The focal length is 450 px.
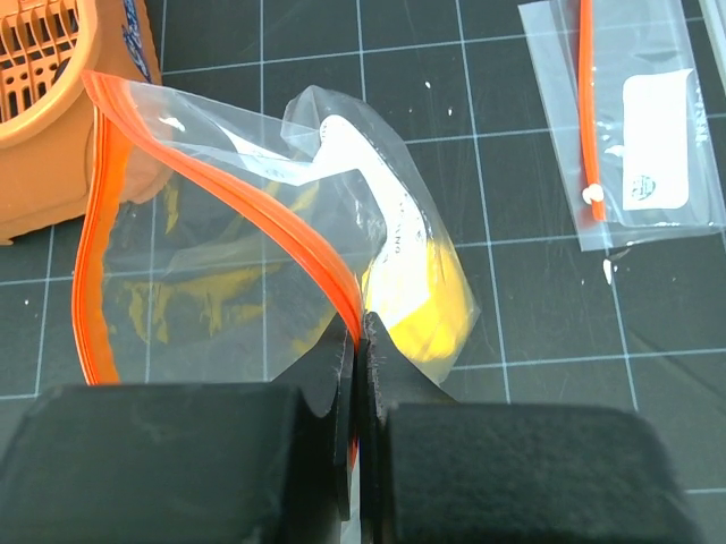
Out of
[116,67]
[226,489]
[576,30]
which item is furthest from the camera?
[576,30]

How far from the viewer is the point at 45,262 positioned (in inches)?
16.86

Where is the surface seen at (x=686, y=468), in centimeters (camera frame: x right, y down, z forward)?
(25.9, 15.8, 35.3)

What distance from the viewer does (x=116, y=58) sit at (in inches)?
13.17

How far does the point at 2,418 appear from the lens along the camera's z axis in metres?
0.397

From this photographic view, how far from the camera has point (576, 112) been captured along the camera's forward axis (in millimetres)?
425

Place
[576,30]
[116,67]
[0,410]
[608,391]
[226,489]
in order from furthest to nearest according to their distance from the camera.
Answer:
[576,30], [0,410], [608,391], [116,67], [226,489]

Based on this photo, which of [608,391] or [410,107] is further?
[410,107]

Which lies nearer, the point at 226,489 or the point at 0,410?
the point at 226,489

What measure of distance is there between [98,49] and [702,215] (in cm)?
49.9

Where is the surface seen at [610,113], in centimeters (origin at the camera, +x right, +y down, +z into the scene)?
(23.5, -15.1, 42.0)

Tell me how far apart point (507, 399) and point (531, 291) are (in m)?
0.096

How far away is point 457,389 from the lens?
378mm

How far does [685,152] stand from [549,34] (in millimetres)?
175

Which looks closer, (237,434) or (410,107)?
(237,434)

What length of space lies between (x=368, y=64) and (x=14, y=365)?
447 millimetres

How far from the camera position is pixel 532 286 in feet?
1.288

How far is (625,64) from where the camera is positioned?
1.412 feet

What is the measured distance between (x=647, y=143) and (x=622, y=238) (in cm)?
9.7

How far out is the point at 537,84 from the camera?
436 millimetres

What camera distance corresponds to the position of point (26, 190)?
333 mm

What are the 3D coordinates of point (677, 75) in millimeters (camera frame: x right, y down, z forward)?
(301, -189, 422)

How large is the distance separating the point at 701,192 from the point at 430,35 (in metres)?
0.298
